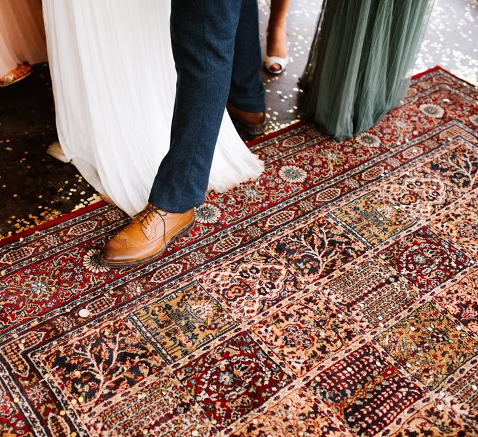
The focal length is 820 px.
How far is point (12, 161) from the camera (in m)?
2.40
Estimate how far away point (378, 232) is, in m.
2.25
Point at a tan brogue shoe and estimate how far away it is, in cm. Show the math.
Pixel: (146, 237)
Edges: (101, 262), (194, 211)
Apparent span = √((194 − 101)² + (262 − 211)²) = 106 px
Real span ≈ 27.0 cm
Distance from the camera = focal length × real span / apparent span = 820 × 27.0 / 106 = 208.9 cm
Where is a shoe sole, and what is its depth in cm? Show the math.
Pixel: (156, 255)
Edges: (105, 266), (195, 223)
Apparent span = √((195 − 105)² + (266 − 223)²) = 100 px
Real span ≈ 26.5 cm
Distance from the camera = focal length × real span / apparent span = 820 × 26.5 / 100 = 217.3 cm
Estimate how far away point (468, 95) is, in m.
2.84
